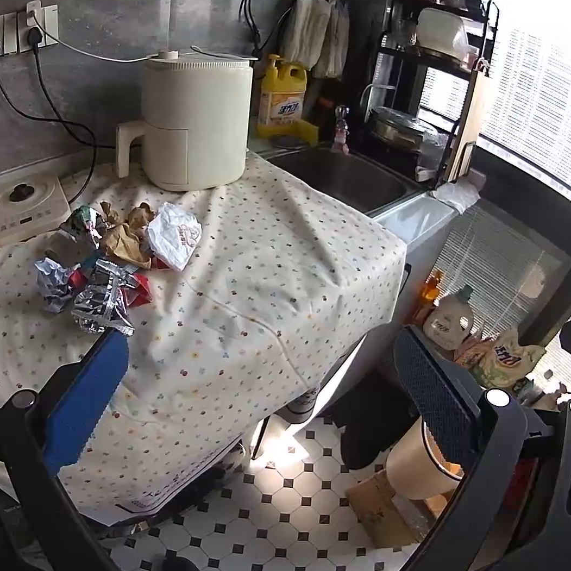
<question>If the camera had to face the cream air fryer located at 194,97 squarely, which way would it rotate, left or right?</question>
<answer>left</answer>
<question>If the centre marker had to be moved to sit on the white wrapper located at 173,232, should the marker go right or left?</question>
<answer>left</answer>
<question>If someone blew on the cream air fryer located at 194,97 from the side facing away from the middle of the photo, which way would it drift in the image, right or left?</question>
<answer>right</answer>
